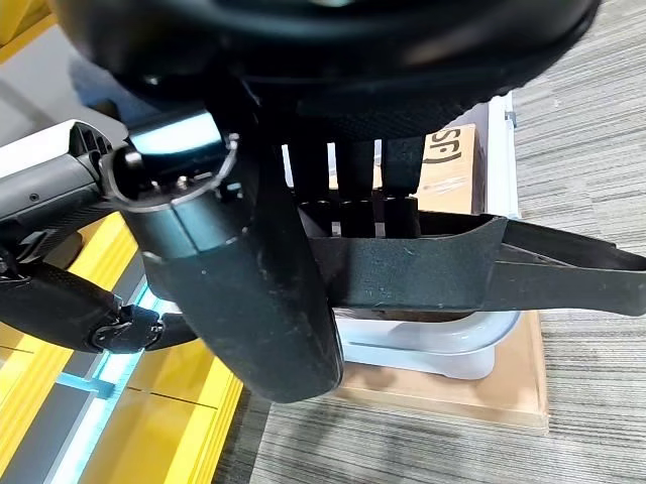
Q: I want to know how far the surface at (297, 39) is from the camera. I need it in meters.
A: 0.044
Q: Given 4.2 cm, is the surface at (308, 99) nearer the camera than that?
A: no
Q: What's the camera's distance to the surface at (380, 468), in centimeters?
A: 67.8
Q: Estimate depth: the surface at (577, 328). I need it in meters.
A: 0.616
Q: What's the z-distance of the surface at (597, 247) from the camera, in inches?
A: 5.5
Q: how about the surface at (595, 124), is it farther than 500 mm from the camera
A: yes
